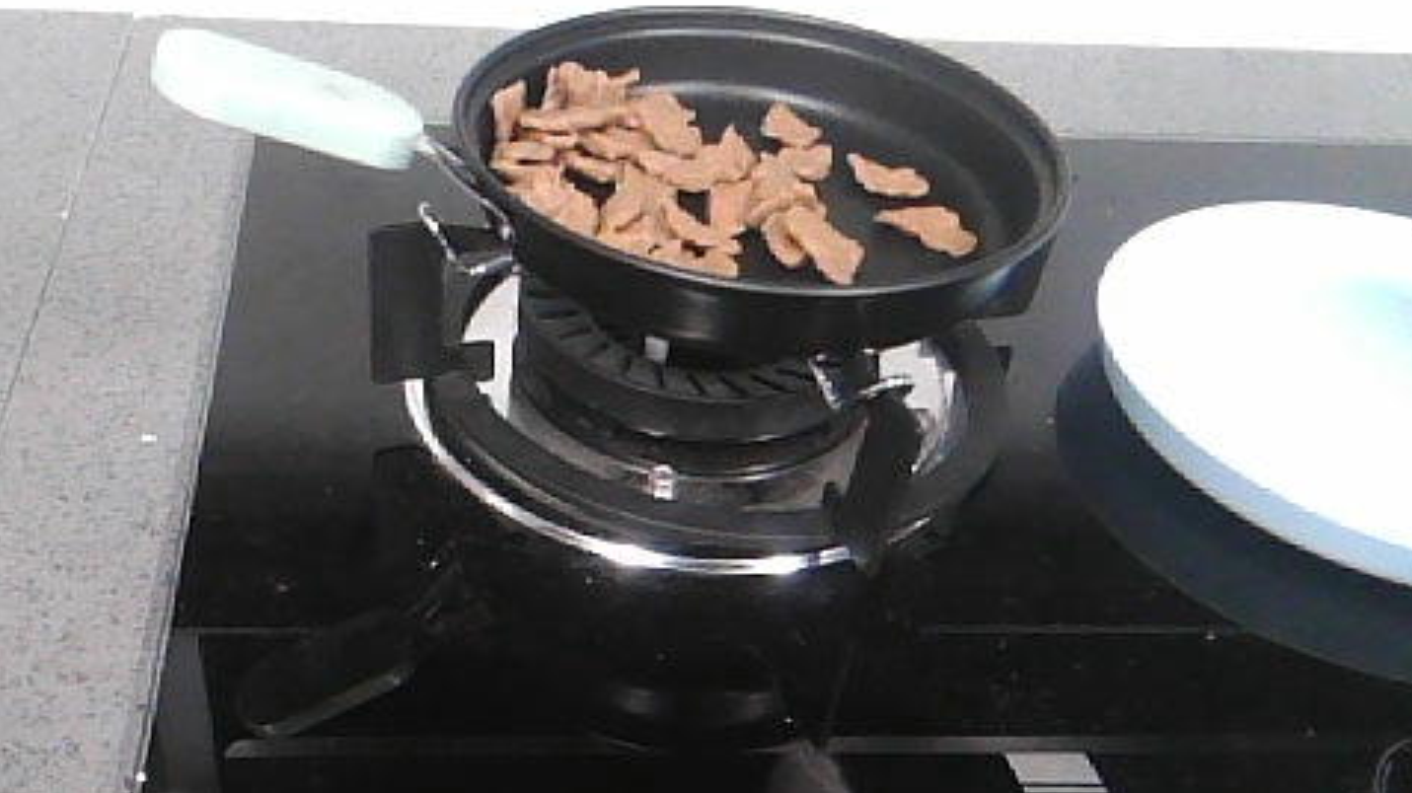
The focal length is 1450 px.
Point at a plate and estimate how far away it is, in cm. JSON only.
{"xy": [1277, 332], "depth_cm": 47.2}
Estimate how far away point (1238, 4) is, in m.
0.670
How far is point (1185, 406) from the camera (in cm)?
42.0
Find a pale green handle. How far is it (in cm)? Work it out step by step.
Position in the image: (226, 81)
Endpoints: (156, 58), (419, 140)
Size in pixels = √((419 − 156)² + (140 − 58)²) = 275 px
Physical size ≈ 6.3 cm
Depth = focal length × physical size / size in pixels = 1450 × 6.3 / 275 = 33.2 cm
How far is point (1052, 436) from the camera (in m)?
0.442
